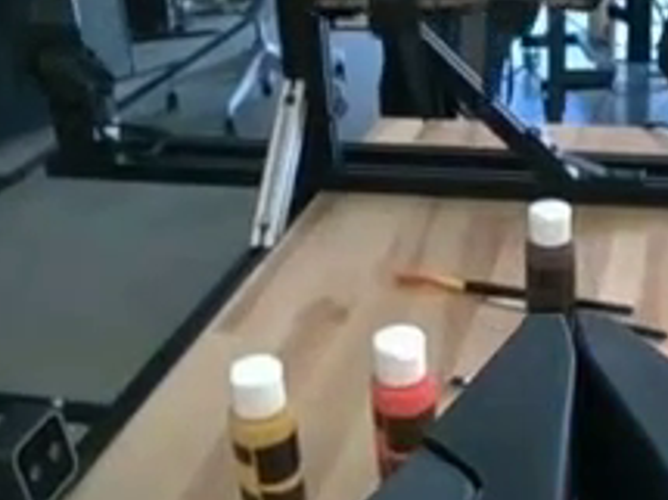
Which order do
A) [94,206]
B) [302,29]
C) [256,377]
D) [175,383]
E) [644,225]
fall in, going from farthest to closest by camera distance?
[94,206]
[302,29]
[644,225]
[175,383]
[256,377]

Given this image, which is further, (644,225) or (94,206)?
(94,206)

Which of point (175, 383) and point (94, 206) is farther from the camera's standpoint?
point (94, 206)

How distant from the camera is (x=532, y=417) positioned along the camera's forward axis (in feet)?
0.258

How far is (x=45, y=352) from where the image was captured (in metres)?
2.319

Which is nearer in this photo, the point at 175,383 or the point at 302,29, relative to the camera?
the point at 175,383

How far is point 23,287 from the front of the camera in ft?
8.581

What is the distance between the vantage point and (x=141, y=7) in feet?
12.616

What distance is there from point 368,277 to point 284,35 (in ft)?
0.772

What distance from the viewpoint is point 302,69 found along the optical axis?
88.3cm

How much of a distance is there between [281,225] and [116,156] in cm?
22.8

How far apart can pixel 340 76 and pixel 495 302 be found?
0.288 m

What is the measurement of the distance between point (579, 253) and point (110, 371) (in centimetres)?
158.4

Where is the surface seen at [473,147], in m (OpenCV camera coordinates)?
(0.133, -0.097, 0.942)

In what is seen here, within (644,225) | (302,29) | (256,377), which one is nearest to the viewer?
(256,377)

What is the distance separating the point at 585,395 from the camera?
0.283 ft

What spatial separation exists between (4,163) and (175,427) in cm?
294.7

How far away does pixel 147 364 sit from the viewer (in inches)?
27.86

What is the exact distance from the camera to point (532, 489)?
6.7cm

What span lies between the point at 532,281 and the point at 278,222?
273 millimetres

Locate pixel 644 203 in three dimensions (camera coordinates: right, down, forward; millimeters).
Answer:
(267, -40, 840)

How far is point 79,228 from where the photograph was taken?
9.474 feet

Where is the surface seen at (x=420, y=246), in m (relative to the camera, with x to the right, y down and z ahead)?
(0.072, -0.003, 0.817)
